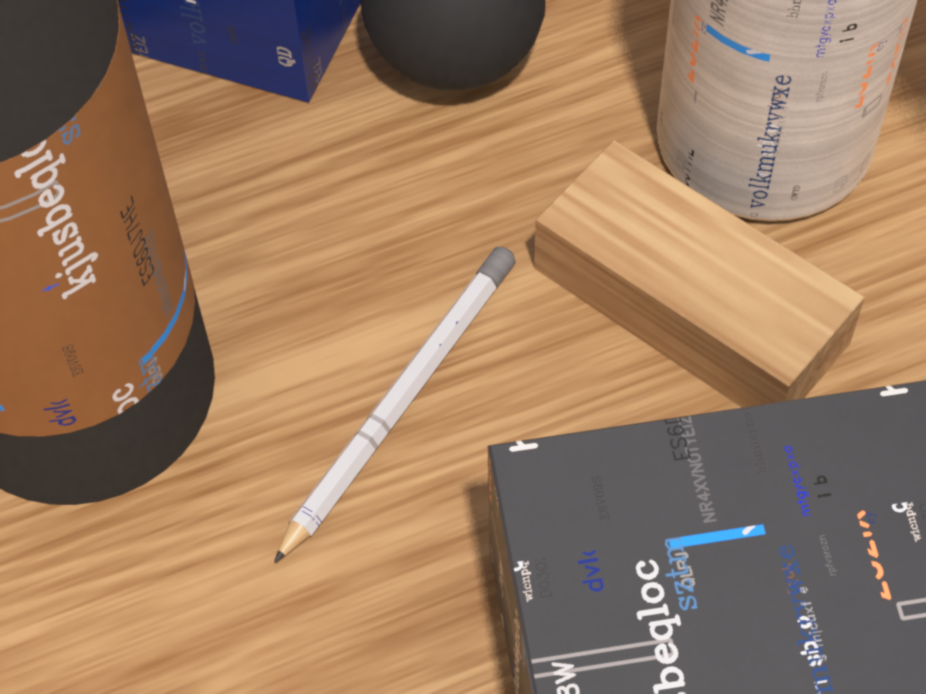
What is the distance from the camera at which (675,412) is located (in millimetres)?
511

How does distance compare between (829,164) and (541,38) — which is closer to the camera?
(829,164)

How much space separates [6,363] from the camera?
434 mm

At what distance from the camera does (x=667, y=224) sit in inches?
20.20

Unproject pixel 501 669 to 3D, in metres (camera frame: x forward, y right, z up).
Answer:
(0.473, 0.010, -0.084)

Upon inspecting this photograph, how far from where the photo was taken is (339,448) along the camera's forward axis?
50.7cm

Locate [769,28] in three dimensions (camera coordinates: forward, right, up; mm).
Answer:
(469, 79, 82)

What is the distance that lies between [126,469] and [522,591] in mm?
131

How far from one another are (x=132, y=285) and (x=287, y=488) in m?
0.09

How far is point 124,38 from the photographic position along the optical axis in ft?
1.31

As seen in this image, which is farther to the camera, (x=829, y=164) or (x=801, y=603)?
(x=829, y=164)

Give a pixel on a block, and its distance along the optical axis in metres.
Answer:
(694, 281), 0.503 metres

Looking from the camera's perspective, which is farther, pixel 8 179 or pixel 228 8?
pixel 228 8

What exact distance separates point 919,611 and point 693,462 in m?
0.06

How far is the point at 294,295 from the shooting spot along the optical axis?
53.4 cm

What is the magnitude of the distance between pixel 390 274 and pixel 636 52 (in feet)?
0.37

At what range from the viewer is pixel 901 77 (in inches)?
22.49

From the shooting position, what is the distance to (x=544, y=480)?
1.416ft
